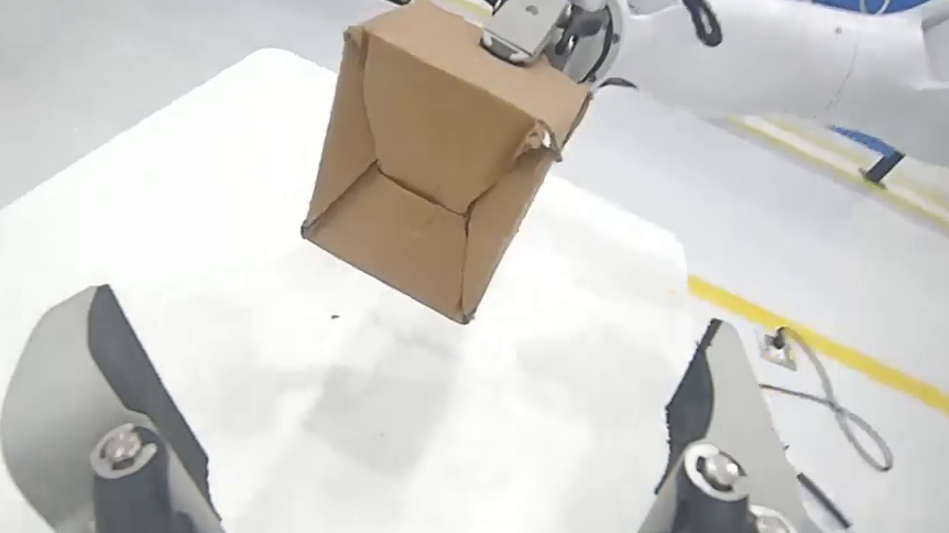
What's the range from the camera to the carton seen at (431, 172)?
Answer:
18.4 centimeters
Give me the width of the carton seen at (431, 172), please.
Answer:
7.5 centimeters
